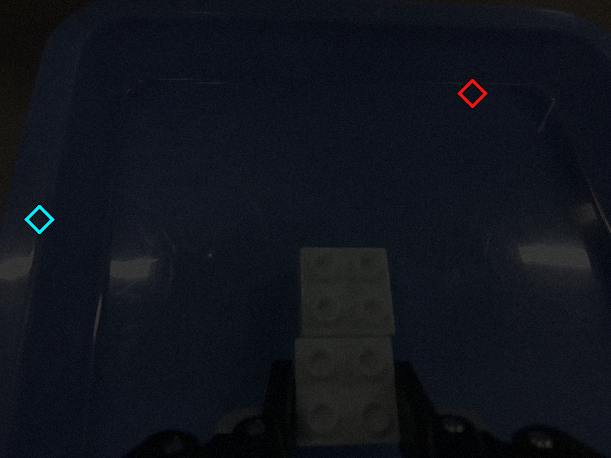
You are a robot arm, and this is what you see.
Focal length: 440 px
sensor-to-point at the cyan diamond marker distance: 15 centimeters
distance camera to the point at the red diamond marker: 23 centimeters
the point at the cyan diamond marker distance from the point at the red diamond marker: 20 centimeters
